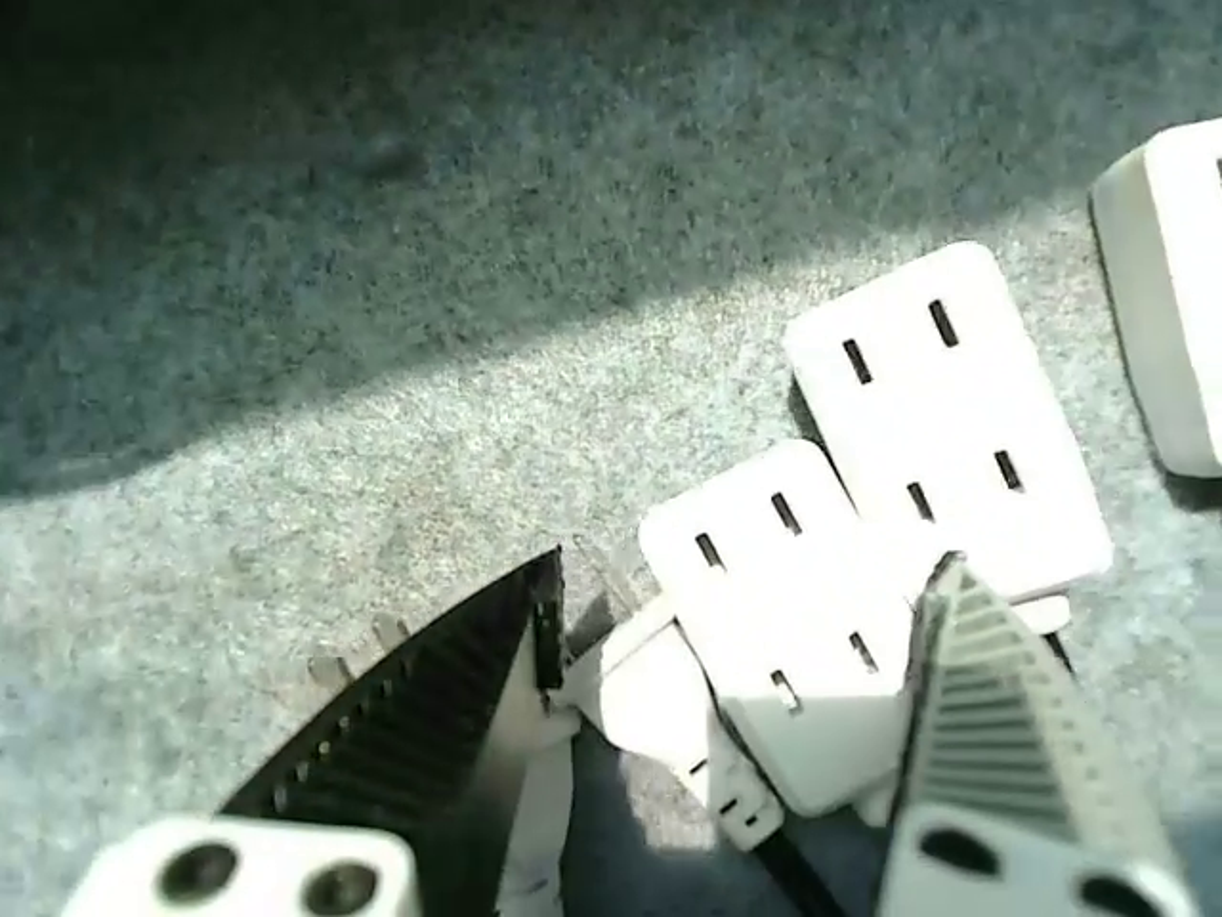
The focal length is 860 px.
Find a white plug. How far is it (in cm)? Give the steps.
Location: (1156, 205)
Edge pixels: (1157, 134), (1157, 451)
Span in the image = 451 - 134 = 317 px
Real span ≈ 4.4 cm
Depth = focal length × real span / span in the image = 860 × 4.4 / 317 = 11.9 cm
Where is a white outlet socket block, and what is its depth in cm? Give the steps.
Location: (778, 583)
Edge pixels: (723, 472), (877, 779)
Span in the image = √((877 - 723)² + (779 - 472)²) = 343 px
Real span ≈ 4.8 cm
Depth = focal length × real span / span in the image = 860 × 4.8 / 343 = 12.0 cm
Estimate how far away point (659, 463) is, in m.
0.14
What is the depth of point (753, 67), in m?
0.14
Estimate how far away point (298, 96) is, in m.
0.14
